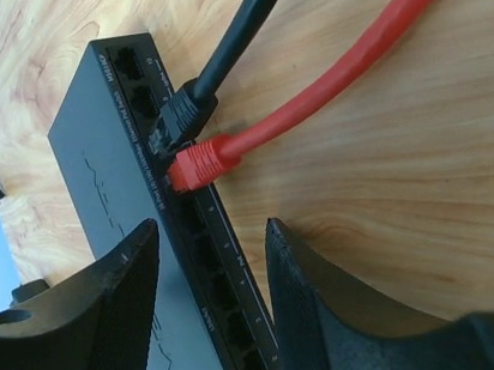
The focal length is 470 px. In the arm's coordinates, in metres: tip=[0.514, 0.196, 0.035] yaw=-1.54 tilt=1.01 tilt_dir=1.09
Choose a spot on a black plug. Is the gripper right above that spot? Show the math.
Black plug: at (182, 117)
Going straight down, the gripper lands at: (255, 213)
Offset right in the image ≈ -0.013 m
Offset up in the image ≈ 0.035 m
Image right, in the arm's axes = (cos(yaw), sin(yaw)) = (cos(-1.54), sin(-1.54)) = (0.031, -1.000)
Image up, in the arm's axes = (-sin(yaw), cos(yaw)) = (1.000, 0.031)
Move = offset right · image right + offset up · image up = -0.013 · (0.031, -1.000) + 0.035 · (1.000, 0.031) = (0.035, 0.014) m
Target = tip + move = (0.514, 0.196) + (0.035, 0.014) = (0.549, 0.210) m
Distance to move = √(0.035² + 0.014²) = 0.038 m
Lined up (within 0.02 m)? 0.038 ≥ 0.02, so no
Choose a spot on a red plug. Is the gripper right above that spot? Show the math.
Red plug: at (199, 163)
Going straight down, the gripper lands at: (255, 213)
Offset right in the image ≈ -0.007 m
Offset up in the image ≈ 0.021 m
Image right, in the arm's axes = (cos(yaw), sin(yaw)) = (cos(-1.54), sin(-1.54)) = (0.031, -1.000)
Image up, in the arm's axes = (-sin(yaw), cos(yaw)) = (1.000, 0.031)
Move = offset right · image right + offset up · image up = -0.007 · (0.031, -1.000) + 0.021 · (1.000, 0.031) = (0.021, 0.008) m
Target = tip + move = (0.514, 0.196) + (0.021, 0.008) = (0.535, 0.204) m
Distance to move = √(0.021² + 0.008²) = 0.022 m
Lined up (within 0.02 m)? 0.022 ≥ 0.02, so no
